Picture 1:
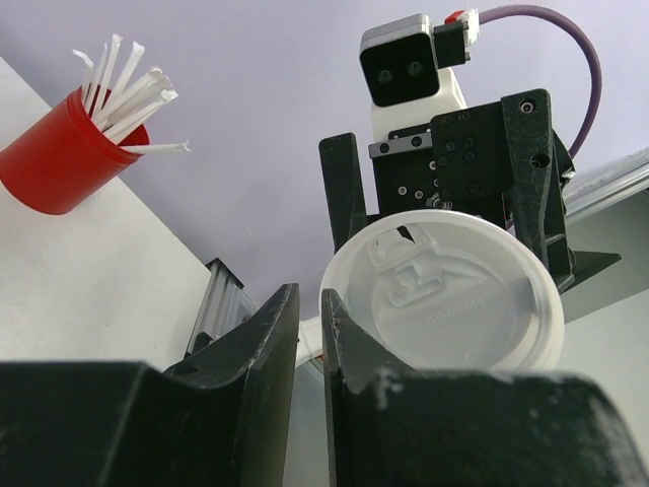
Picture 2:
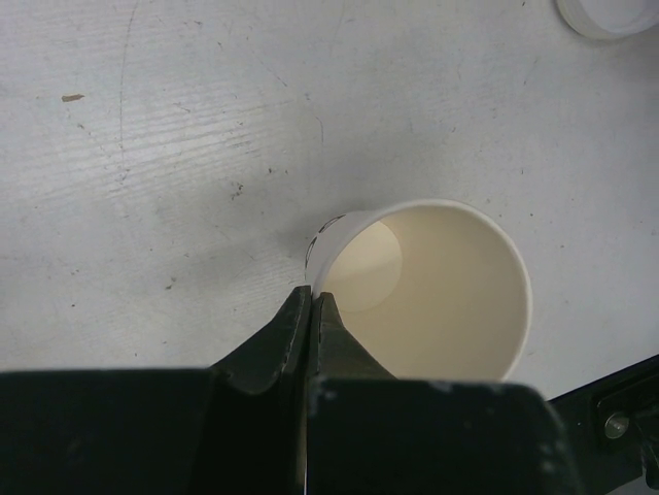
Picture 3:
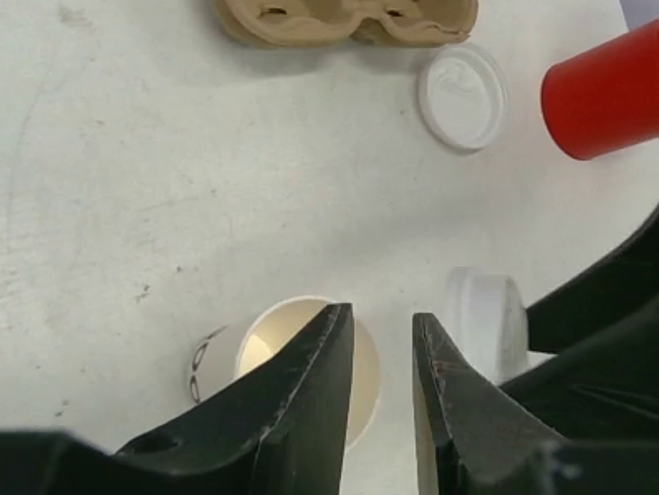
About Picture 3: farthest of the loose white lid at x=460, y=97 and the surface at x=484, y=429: the loose white lid at x=460, y=97
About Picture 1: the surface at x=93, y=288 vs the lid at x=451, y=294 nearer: the lid at x=451, y=294
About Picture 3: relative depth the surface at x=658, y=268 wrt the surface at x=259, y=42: -0.15 m
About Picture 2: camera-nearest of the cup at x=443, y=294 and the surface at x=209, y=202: the cup at x=443, y=294
